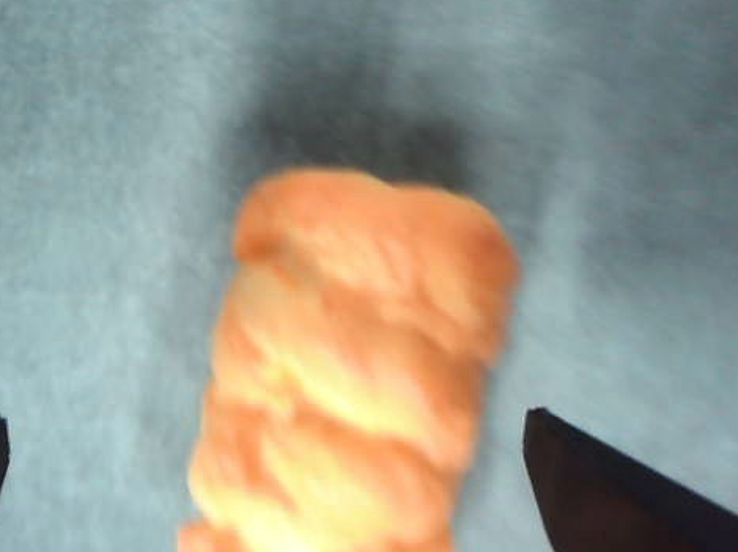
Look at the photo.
Query: What's the left/right, up/down, in/out move that gets the jaws onto the golden-brown bread at <356, 409> (millimeters)? A rough figure will do. Digits only. Positive means right and down and forward.
Result: (15, -3, 3)
